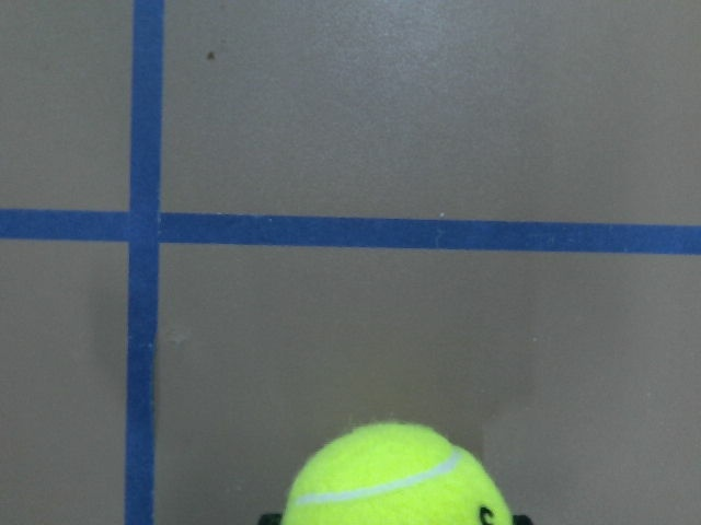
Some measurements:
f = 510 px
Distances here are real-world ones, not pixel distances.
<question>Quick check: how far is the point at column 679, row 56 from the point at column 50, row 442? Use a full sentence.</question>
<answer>In the real scene, the point at column 679, row 56 and the point at column 50, row 442 are separated by 25 cm, point to point.</answer>
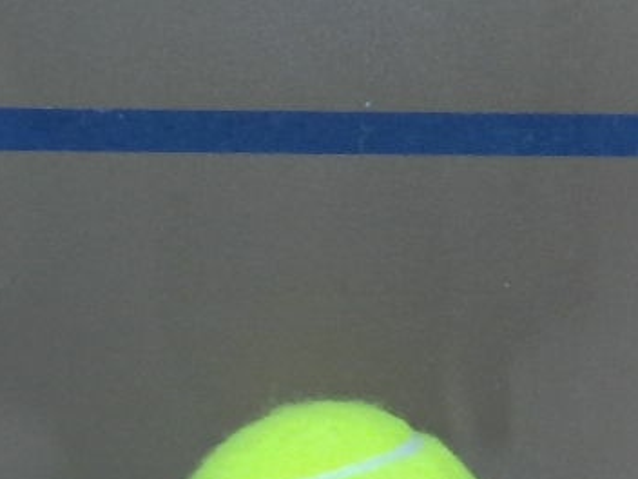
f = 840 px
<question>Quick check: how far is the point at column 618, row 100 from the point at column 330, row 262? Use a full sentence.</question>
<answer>In the real scene, the point at column 618, row 100 and the point at column 330, row 262 are separated by 8 cm, point to point.</answer>
